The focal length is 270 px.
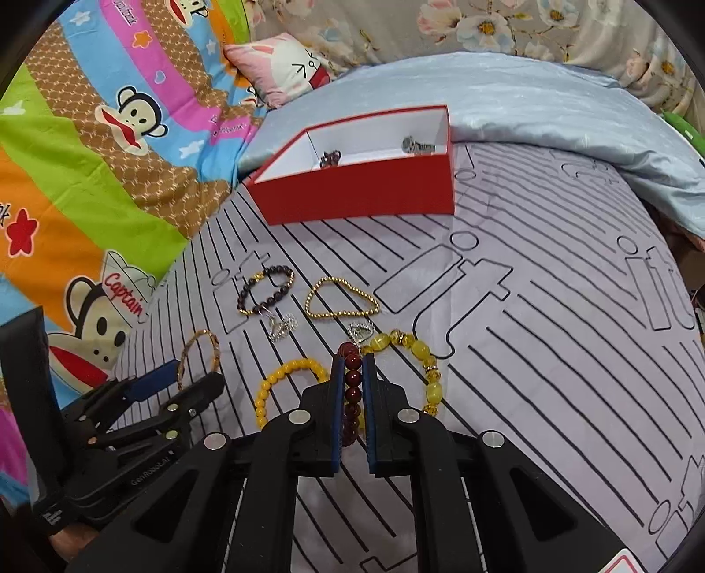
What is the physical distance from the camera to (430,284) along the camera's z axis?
205 millimetres

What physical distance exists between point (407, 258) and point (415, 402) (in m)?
0.120

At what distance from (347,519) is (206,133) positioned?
72.9 centimetres

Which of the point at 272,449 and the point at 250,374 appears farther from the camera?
the point at 250,374

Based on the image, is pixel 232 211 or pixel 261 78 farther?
pixel 261 78

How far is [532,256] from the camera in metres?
0.188

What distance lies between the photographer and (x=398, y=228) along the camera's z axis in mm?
253

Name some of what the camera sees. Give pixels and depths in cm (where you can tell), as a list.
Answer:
- dark-red round-bead bracelet (351, 380)
- red cardboard box (366, 194): 25.4 cm

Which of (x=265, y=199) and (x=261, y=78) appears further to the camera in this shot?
(x=261, y=78)

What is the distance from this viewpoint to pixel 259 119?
2.095 feet

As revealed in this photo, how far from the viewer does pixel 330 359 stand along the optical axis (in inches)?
7.62

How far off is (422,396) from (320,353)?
81mm

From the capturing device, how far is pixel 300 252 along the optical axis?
0.275m

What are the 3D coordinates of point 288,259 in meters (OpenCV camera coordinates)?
(-0.068, -0.038, 0.275)

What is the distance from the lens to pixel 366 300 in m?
0.214

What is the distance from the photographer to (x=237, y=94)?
2.132ft

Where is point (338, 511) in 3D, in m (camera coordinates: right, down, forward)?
(-0.010, 0.129, 0.127)

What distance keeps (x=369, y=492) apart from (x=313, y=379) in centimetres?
8.9
